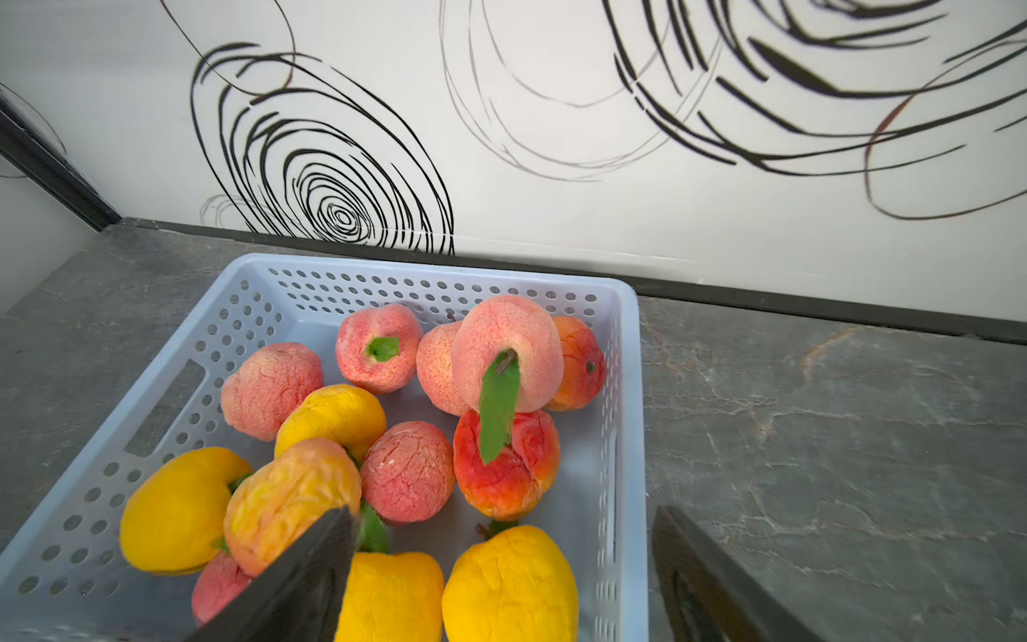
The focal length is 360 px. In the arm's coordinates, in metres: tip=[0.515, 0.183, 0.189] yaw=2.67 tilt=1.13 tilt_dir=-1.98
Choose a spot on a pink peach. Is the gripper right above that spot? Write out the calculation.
Pink peach: pixel (390, 322)
Going straight down, the gripper lands at: (534, 570)
Error right in the image ≈ -0.103 m
Error up in the image ≈ 0.149 m
Image right, in the arm's axes = (cos(yaw), sin(yaw)) = (cos(2.67), sin(2.67)) = (-0.891, 0.454)
Image up, in the arm's axes = (-sin(yaw), cos(yaw)) = (-0.454, -0.891)
Move = error right × image right + error up × image up = -0.103 × (-0.891, 0.454) + 0.149 × (-0.454, -0.891) = (0.024, -0.180) m
New position = tip + move = (0.515, 0.183) + (0.024, -0.180) = (0.539, 0.003) m
Distance to move = √(0.024² + (-0.180)²) = 0.182 m
Lined up (within 0.02 m)? 0.182 ≥ 0.02, so no
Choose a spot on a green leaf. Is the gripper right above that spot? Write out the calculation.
Green leaf: pixel (500, 382)
Going straight down, the gripper lands at: (534, 570)
Error right in the image ≈ -0.011 m
Error up in the image ≈ 0.073 m
Image right, in the arm's axes = (cos(yaw), sin(yaw)) = (cos(2.67), sin(2.67)) = (-0.891, 0.454)
Image up, in the arm's axes = (-sin(yaw), cos(yaw)) = (-0.454, -0.891)
Move = error right × image right + error up × image up = -0.011 × (-0.891, 0.454) + 0.073 × (-0.454, -0.891) = (-0.023, -0.070) m
New position = tip + move = (0.515, 0.183) + (-0.023, -0.070) = (0.492, 0.113) m
Distance to move = √((-0.023)² + (-0.070)²) = 0.074 m
Lined up (within 0.02 m)? 0.074 ≥ 0.02, so no
